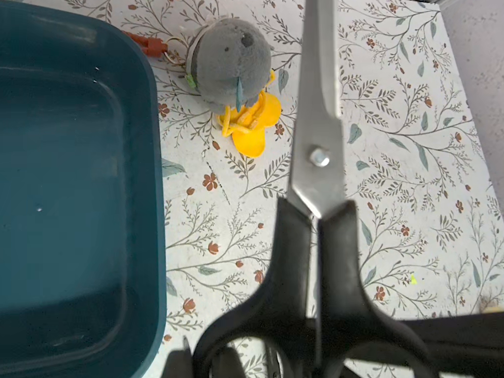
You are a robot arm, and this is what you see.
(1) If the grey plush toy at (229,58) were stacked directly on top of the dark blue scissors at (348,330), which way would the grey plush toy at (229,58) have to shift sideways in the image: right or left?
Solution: right
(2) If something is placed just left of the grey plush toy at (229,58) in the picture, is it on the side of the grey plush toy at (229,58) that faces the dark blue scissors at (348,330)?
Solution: no
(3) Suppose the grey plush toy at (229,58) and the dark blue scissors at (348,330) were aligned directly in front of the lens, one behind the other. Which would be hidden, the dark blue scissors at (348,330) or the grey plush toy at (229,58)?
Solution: the grey plush toy
